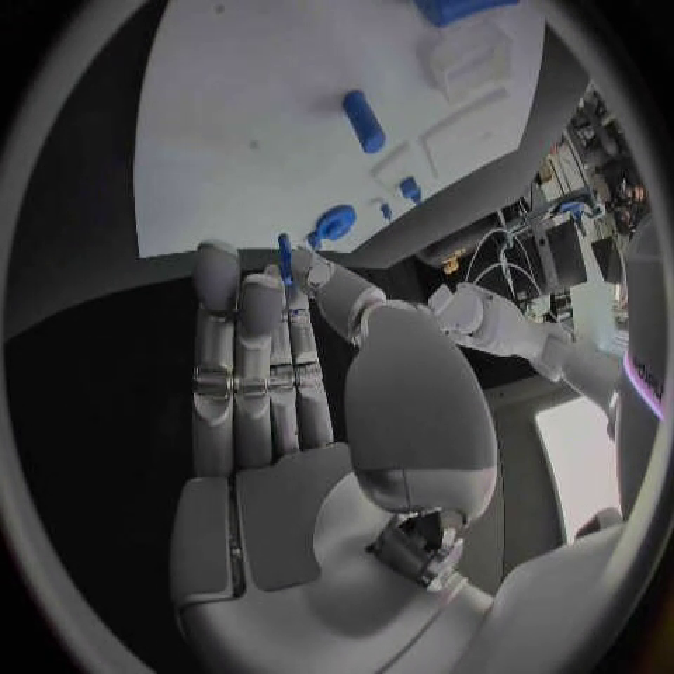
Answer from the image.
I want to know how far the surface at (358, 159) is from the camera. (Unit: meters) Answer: Estimated at 0.162 m.
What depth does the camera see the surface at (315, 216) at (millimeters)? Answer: The depth is 236 mm.
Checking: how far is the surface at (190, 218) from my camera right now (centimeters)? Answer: Looks like 13.3 cm.
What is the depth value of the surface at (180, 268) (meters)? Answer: It's roughly 0.194 m from the lens.
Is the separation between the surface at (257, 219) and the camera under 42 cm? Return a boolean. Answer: true
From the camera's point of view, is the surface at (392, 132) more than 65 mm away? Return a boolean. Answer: true
